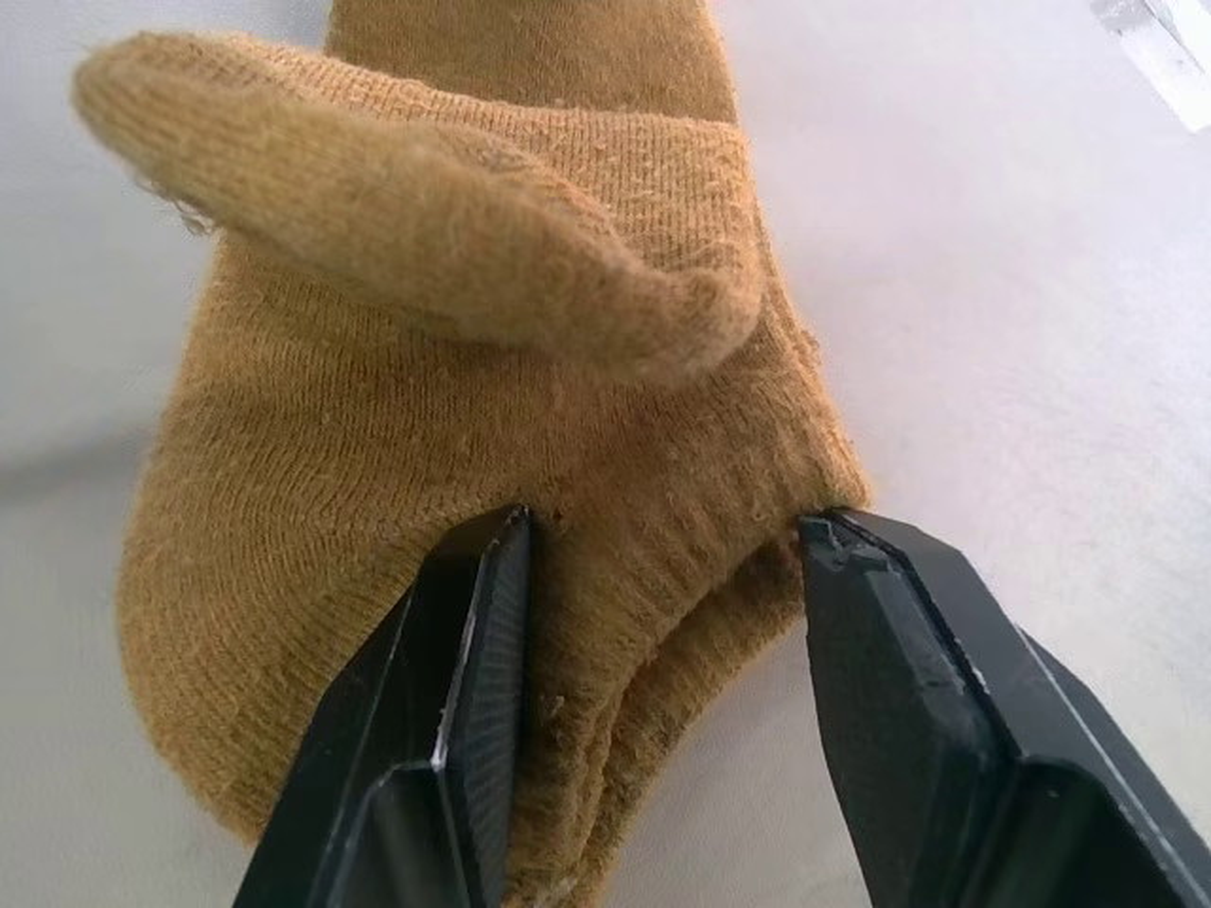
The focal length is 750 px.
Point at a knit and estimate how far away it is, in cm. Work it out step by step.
Location: (473, 377)
Edge pixels: (145, 481), (839, 421)
Span in pixels = sqrt((839 - 145)^2 + (481 - 421)^2) = 697 px
Physical span: about 8.9 cm
Depth = focal length * physical span / span in pixels = 750 * 8.9 / 697 = 9.6 cm
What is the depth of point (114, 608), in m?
0.099
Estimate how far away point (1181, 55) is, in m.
0.213
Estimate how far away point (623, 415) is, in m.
0.094
